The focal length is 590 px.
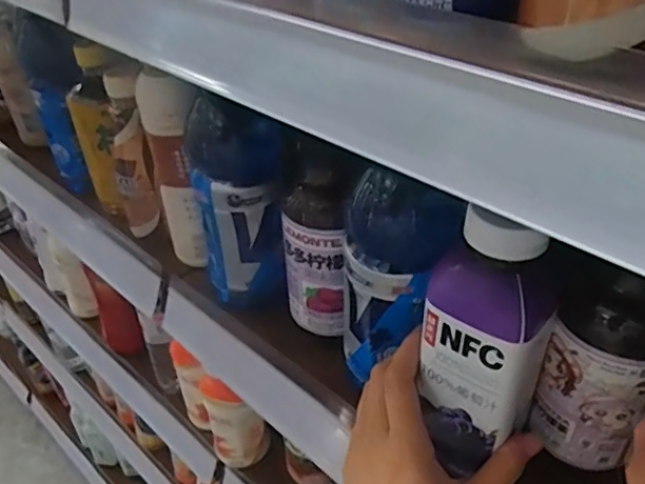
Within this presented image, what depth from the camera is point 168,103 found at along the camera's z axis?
0.45 m

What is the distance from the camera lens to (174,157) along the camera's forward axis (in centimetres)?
47.6

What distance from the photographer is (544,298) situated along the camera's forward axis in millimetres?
292

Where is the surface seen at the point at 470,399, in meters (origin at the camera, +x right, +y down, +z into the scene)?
(0.081, 0.086, 0.323)

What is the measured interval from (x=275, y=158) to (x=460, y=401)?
204mm

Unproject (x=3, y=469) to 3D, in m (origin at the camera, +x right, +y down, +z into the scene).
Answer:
(-0.943, 0.675, 1.752)

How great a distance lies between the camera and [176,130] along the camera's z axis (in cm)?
45.9

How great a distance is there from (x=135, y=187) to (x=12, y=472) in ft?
5.16

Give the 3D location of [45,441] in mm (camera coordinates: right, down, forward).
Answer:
(-828, 598, 1773)

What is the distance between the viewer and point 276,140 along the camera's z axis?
1.357 feet

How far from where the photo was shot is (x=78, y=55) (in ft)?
1.75

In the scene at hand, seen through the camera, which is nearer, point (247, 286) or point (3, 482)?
point (247, 286)

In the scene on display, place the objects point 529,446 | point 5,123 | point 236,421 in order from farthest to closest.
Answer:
point 5,123, point 236,421, point 529,446

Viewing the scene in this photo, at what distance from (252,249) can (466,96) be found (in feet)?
0.95

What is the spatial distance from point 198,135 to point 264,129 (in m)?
0.05

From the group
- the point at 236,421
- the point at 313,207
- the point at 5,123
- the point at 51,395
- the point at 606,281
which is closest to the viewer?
the point at 606,281

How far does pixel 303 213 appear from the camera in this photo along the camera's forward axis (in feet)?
1.34

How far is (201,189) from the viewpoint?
434mm

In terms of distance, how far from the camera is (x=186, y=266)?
565mm

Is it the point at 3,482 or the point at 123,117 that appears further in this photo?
the point at 3,482

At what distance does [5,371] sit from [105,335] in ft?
4.35

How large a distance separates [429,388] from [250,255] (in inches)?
7.28
